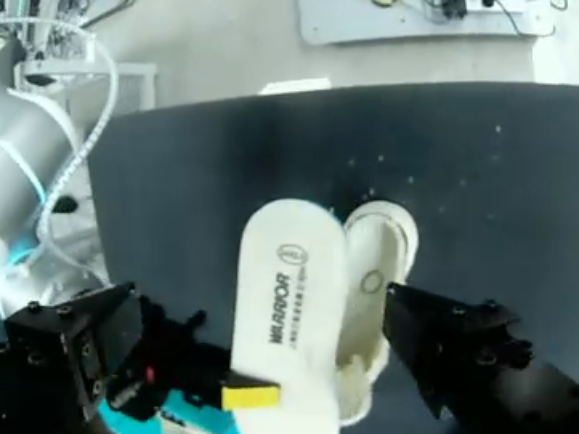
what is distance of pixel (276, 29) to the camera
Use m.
1.08

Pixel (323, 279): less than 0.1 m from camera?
no

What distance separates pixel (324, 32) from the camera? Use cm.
94

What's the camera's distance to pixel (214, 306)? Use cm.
51

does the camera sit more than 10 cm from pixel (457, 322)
no

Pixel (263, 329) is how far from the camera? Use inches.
8

